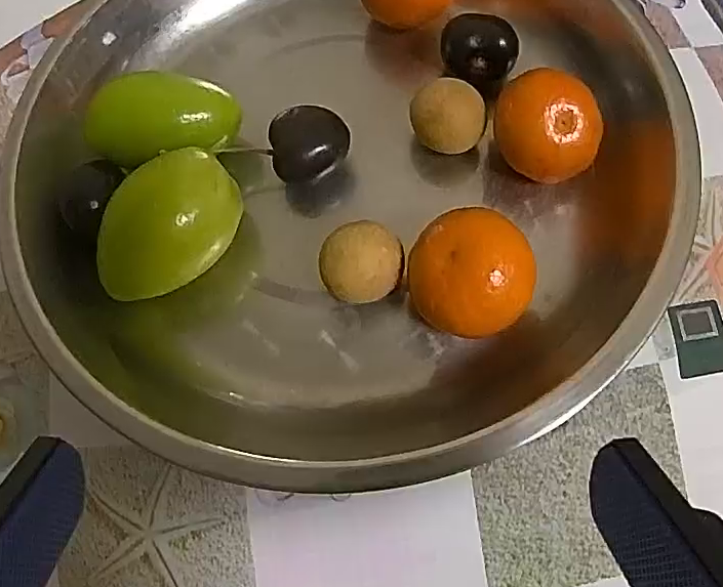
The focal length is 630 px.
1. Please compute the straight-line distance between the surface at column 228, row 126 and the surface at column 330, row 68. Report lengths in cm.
Approximately 5.5 centimeters.
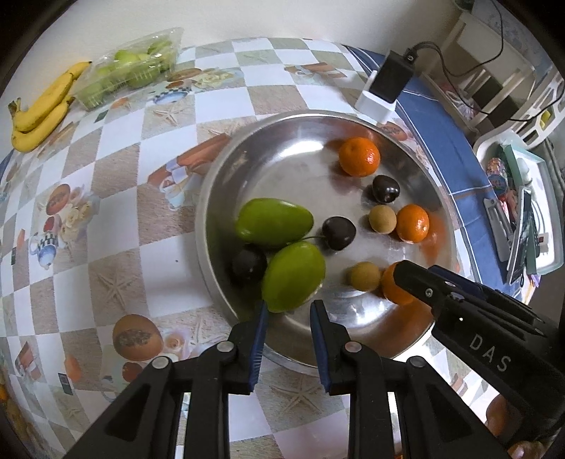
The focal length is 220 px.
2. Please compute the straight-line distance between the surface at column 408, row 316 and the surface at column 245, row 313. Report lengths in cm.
Approximately 14.0 centimeters.
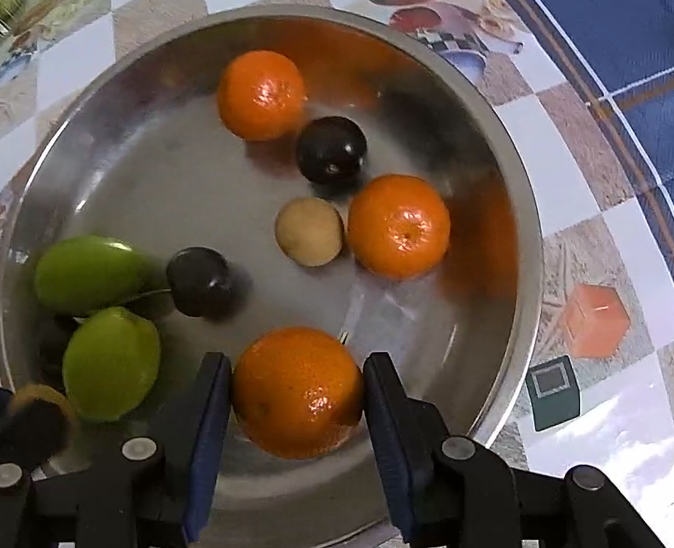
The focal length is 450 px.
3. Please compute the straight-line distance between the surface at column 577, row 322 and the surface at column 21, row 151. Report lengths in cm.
Approximately 31.6 centimeters.
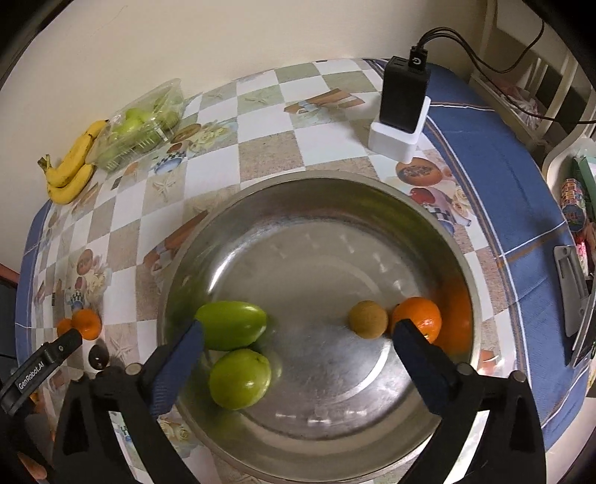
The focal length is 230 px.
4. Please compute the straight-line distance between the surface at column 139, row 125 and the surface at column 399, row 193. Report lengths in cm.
Approximately 36.1 centimeters.
